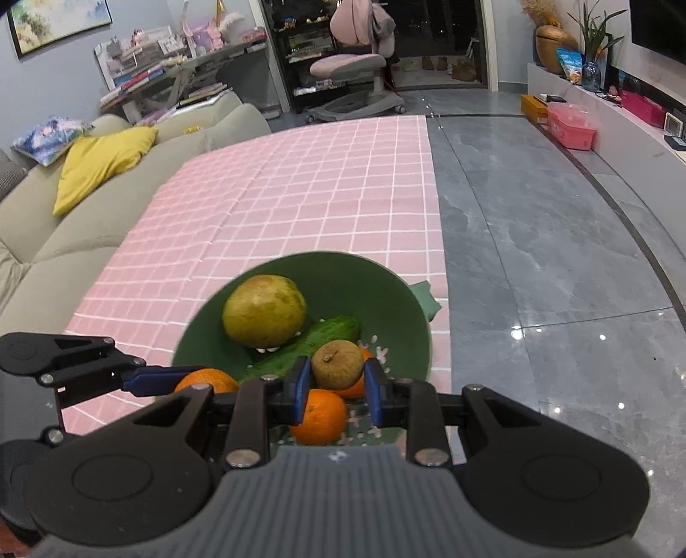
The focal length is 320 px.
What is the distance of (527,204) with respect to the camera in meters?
1.018

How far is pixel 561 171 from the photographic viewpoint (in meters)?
1.127

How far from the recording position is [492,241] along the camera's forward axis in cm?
93.3

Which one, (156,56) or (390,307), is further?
(156,56)

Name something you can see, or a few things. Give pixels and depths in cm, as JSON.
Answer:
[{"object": "small brown fruit", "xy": [337, 364], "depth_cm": 13.8}]

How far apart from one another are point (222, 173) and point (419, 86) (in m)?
2.370

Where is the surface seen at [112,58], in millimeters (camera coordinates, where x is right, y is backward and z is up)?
(-1389, -1215, 1413)

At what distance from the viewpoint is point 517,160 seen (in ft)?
4.089

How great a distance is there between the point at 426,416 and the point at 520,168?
1469mm

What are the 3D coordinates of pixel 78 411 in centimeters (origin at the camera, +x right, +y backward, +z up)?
(-34.8, -30.1, -16.6)

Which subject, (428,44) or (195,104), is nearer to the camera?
(195,104)

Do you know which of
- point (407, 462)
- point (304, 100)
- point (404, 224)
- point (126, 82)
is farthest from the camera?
point (304, 100)

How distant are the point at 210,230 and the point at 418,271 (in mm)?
343

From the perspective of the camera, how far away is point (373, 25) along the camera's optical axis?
4.702 feet

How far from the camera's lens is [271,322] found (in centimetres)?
23.9

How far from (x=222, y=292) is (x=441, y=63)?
154.11 inches

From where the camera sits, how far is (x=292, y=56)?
2.014 metres

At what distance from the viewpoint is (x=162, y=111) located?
1330mm
